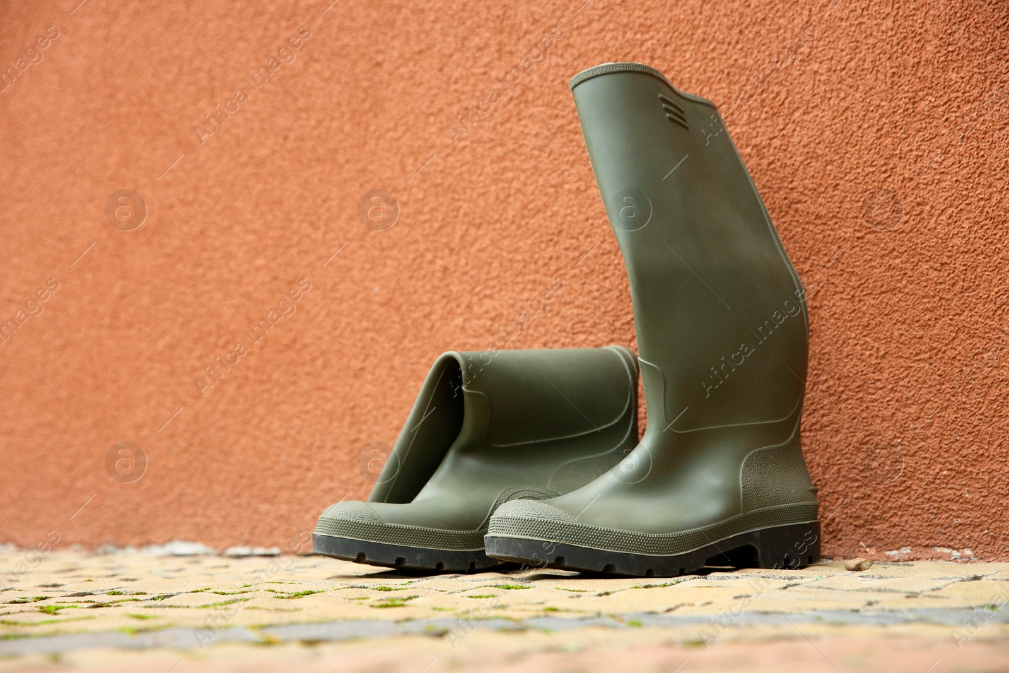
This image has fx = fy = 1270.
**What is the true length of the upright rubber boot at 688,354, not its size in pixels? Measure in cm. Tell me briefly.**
It's about 38.4 centimeters long.

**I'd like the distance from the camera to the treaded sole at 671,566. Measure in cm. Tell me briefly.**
Approximately 95.9 centimeters.

